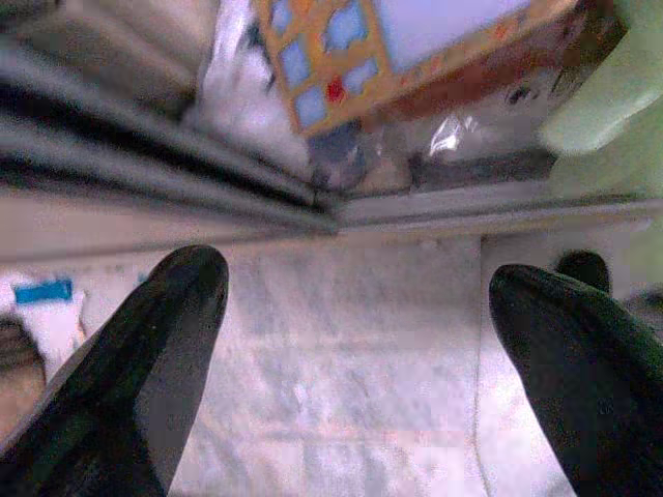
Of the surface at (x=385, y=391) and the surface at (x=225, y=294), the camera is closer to the surface at (x=225, y=294).
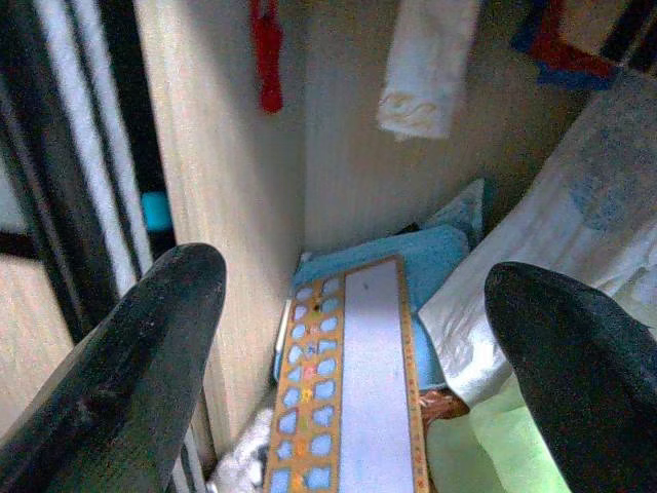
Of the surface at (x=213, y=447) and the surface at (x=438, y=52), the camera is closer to the surface at (x=438, y=52).
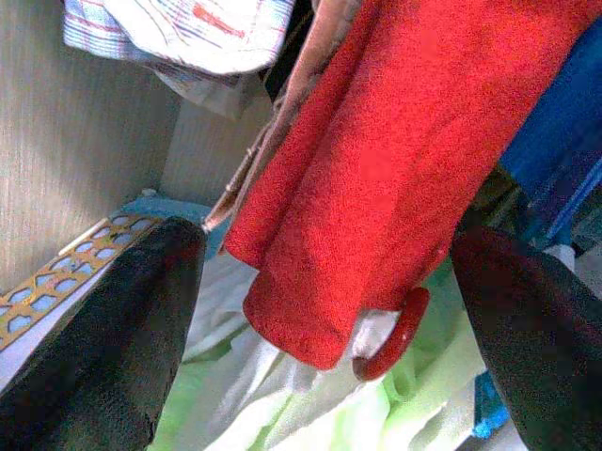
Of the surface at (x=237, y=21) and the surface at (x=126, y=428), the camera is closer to the surface at (x=126, y=428).
